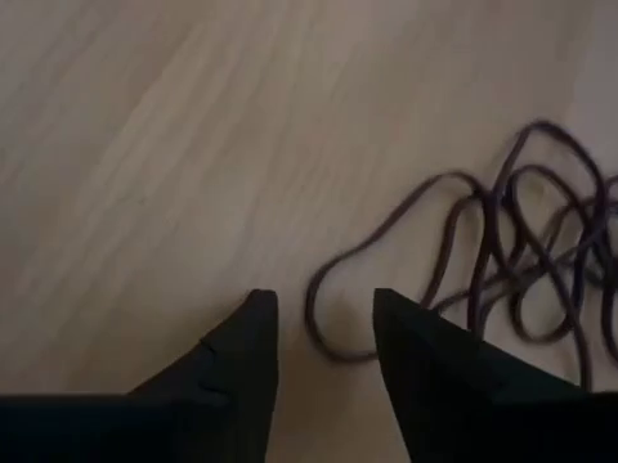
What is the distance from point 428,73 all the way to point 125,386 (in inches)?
4.98

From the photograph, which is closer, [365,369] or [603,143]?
[365,369]

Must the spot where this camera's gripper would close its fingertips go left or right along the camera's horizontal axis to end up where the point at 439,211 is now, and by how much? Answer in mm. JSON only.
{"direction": "right", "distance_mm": 35}

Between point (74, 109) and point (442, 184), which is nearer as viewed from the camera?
point (74, 109)

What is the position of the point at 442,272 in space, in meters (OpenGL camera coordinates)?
(0.039, -0.012, -0.124)

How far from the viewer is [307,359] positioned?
10.5 centimetres

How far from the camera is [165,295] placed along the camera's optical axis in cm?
9.5

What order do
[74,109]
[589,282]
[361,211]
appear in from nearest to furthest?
1. [74,109]
2. [361,211]
3. [589,282]

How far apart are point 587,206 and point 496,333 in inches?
2.54

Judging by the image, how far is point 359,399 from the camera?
0.355 ft

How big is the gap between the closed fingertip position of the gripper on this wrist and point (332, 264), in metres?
0.01

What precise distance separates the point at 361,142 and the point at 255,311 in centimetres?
6.2

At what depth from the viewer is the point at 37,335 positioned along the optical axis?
3.29 inches

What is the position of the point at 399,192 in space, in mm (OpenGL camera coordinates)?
(27, 12, -125)

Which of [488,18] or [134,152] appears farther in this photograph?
[488,18]

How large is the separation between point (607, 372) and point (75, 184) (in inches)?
6.77

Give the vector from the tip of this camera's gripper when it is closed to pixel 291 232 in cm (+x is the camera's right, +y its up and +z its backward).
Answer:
(-0.9, 2.0, 0.0)

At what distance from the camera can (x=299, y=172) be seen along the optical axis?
4.48 inches

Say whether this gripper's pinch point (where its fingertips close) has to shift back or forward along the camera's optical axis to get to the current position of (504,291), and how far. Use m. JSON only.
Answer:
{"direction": "forward", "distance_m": 0.023}

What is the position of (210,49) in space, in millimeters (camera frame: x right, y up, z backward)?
(-26, 49, -110)

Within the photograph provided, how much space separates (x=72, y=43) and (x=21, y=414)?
94mm

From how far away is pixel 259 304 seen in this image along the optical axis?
0.09m

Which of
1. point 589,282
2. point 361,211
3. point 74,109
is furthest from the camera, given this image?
point 589,282

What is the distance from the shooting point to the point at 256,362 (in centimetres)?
7.6

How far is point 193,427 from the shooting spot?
4.2 centimetres

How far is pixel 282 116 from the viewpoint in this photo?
0.12m
